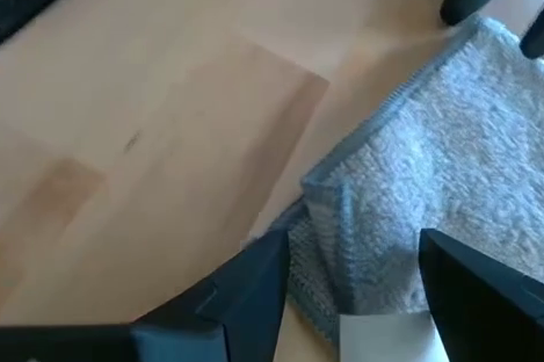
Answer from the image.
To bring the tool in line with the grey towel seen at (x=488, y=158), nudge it right.
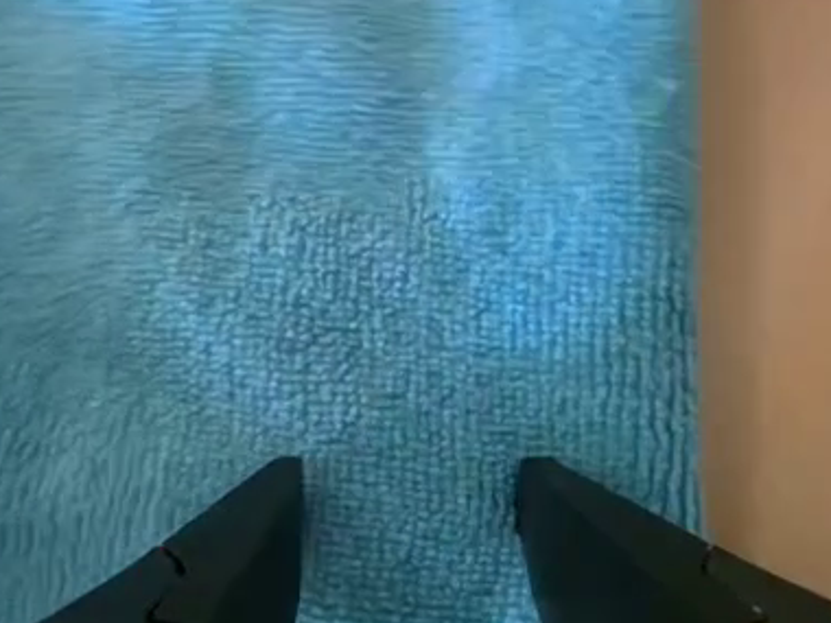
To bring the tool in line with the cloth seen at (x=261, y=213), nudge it left.
